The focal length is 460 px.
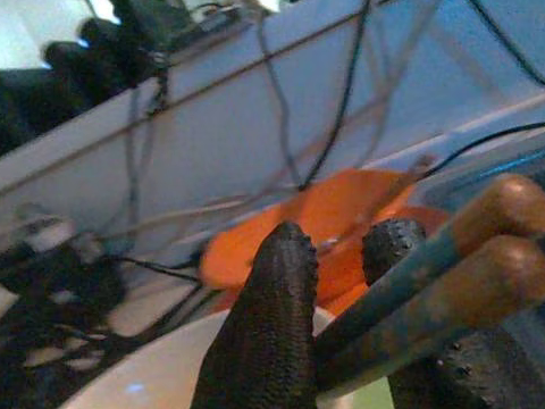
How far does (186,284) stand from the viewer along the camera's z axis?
564 mm

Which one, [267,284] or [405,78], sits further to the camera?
[405,78]

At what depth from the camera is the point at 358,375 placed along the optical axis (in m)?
0.073

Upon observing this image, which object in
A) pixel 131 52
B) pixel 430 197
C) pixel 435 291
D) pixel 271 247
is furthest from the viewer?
pixel 131 52

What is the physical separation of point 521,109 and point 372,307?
505mm

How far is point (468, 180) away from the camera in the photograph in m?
0.457

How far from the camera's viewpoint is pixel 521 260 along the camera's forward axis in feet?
0.166

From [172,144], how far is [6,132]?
27.4 cm

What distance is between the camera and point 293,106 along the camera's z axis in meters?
0.522

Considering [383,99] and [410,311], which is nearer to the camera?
[410,311]

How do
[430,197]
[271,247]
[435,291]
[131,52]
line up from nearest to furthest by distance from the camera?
[435,291], [271,247], [430,197], [131,52]

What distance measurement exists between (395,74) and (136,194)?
14.06 inches

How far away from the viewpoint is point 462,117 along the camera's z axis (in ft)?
1.664

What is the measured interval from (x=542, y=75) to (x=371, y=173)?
0.231 m

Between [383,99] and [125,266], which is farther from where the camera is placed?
[125,266]

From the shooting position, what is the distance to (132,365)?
24.9 centimetres

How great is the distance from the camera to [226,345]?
0.070 meters

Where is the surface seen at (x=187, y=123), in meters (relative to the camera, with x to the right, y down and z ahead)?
(-0.100, -0.097, 0.560)

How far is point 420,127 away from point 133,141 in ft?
1.146

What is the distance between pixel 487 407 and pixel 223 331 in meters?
0.040

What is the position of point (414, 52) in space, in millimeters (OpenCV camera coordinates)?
(152, -161, 482)

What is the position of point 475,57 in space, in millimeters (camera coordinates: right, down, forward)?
(215, -156, 476)

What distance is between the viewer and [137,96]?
556mm
